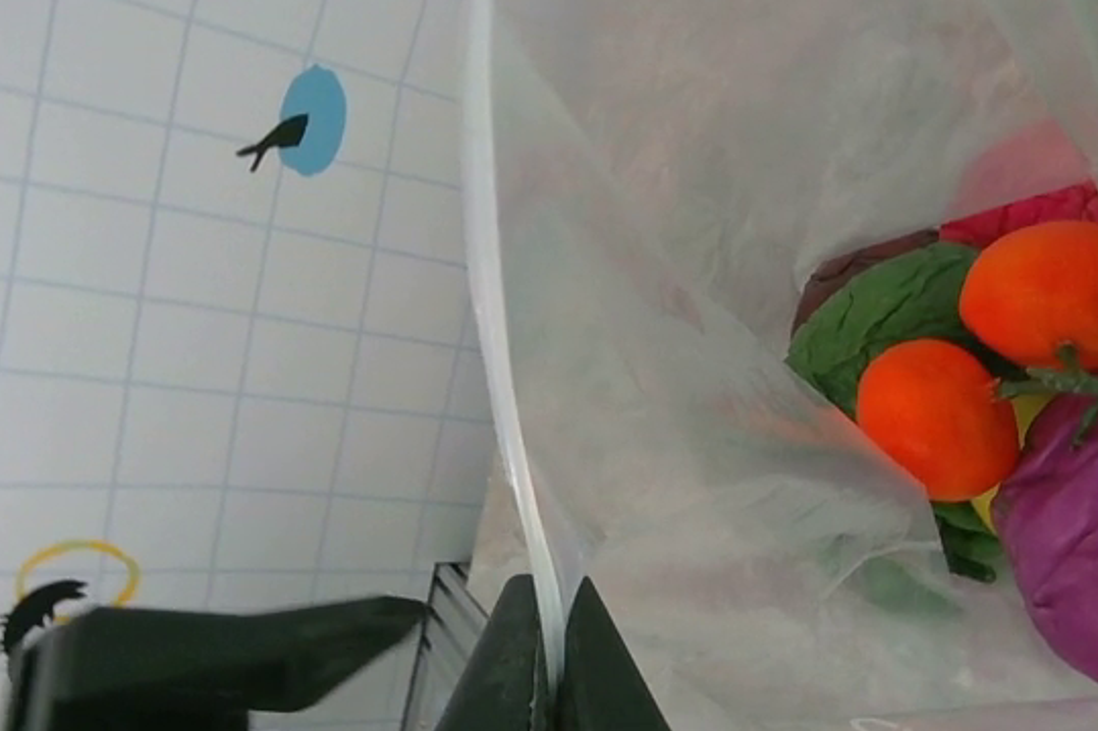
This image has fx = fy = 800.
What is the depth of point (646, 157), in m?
0.552
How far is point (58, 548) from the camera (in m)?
0.588
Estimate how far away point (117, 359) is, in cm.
58.7
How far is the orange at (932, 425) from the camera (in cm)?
23.8
